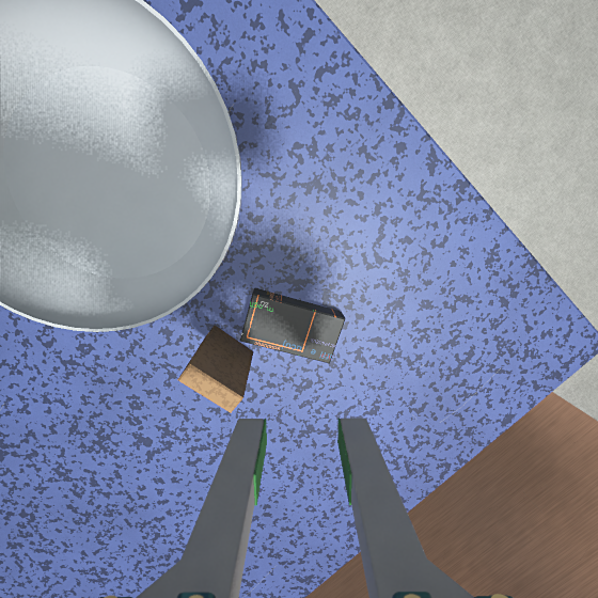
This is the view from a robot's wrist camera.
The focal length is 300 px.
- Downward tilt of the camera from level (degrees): 74
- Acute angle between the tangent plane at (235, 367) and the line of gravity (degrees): 0
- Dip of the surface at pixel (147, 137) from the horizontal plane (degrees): 0
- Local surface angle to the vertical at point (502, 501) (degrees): 0
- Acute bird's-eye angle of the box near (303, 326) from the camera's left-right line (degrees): 17
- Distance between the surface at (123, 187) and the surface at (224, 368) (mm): 103
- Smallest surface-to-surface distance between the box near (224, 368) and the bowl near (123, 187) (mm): 22
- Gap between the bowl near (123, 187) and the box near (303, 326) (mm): 25
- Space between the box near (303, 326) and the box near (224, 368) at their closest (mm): 6
